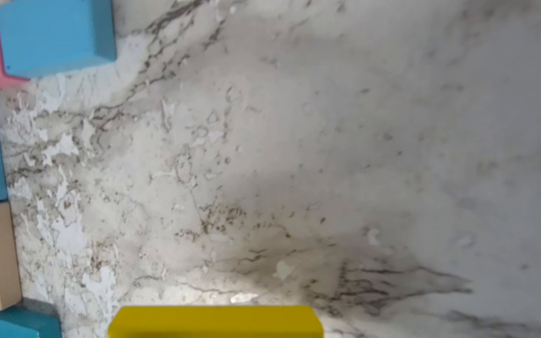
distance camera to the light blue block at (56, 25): 12.6 cm
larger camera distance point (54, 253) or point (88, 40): point (54, 253)
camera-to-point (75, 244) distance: 15.0 cm
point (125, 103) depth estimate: 13.8 cm
